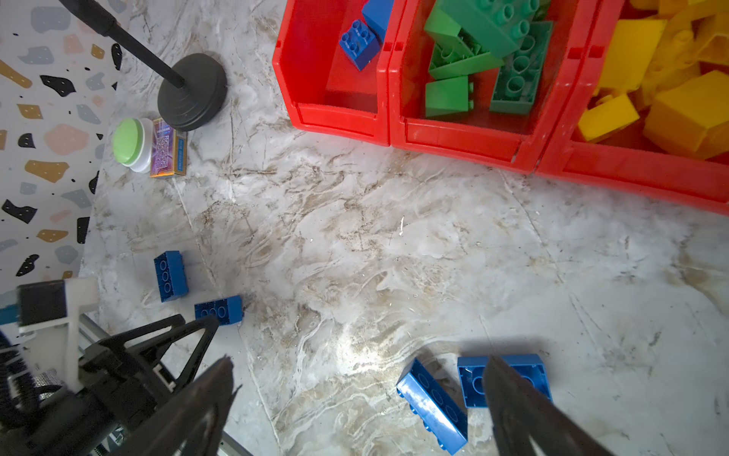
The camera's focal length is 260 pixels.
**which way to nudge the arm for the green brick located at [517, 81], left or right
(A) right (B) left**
A

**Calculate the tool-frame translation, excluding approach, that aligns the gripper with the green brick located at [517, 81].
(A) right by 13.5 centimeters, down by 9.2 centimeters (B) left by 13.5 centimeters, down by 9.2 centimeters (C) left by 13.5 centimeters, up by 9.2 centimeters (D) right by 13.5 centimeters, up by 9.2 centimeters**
D

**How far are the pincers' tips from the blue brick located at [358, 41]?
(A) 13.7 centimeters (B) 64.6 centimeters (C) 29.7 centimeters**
C

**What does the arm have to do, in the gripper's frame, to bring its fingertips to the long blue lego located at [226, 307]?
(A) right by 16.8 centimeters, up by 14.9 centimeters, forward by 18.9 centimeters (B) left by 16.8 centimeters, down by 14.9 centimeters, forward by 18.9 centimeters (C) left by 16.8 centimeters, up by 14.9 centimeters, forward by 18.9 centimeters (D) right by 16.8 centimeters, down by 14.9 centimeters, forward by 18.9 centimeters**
B

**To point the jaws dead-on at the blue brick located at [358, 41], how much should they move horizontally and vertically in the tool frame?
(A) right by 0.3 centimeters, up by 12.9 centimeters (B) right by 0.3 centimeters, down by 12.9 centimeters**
A

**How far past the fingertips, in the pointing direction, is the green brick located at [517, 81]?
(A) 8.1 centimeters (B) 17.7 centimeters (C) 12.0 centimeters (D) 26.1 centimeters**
B

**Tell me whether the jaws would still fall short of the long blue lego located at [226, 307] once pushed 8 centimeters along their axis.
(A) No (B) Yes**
B

